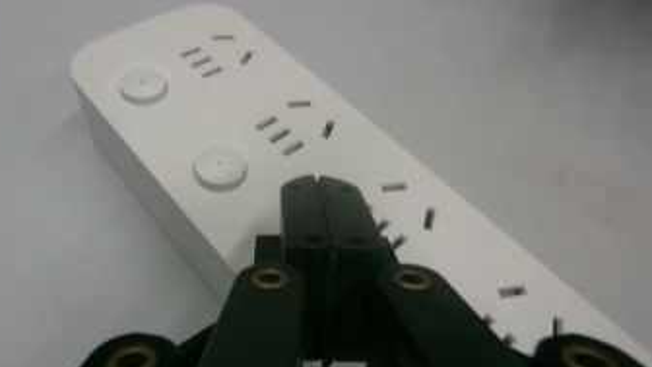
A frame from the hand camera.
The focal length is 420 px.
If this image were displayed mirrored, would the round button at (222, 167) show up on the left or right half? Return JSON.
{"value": "right"}
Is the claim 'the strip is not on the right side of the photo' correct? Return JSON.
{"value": "yes"}
